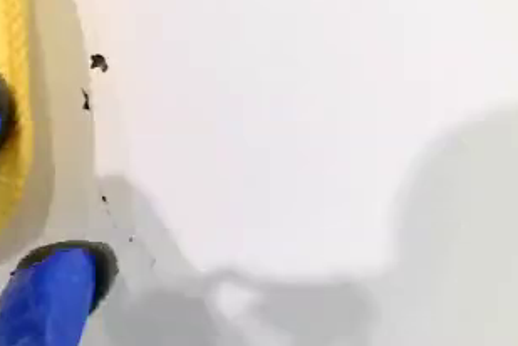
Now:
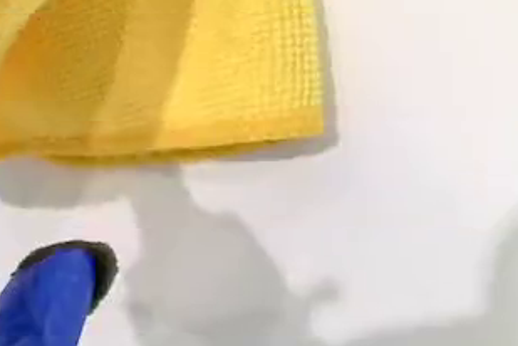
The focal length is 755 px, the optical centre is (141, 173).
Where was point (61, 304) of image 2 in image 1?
on the gripper
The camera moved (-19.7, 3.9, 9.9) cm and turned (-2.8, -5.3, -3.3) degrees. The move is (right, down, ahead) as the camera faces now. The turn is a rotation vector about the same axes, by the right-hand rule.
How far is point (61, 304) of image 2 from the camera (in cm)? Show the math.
In image 1: it moves with the camera, so can't triangulate
Estimated depth ≈ 11.9 cm
